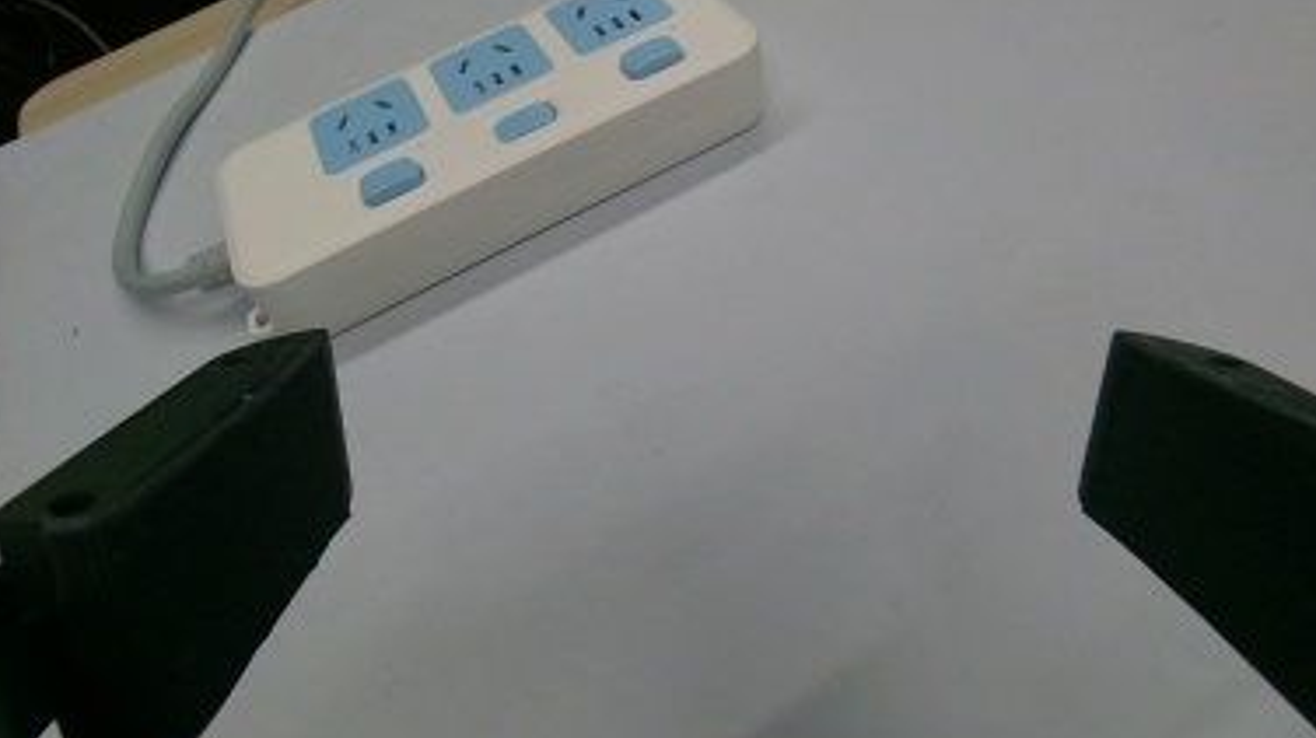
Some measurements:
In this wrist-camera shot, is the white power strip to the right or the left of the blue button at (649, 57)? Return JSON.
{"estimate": "left"}
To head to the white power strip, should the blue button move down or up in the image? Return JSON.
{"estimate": "down"}
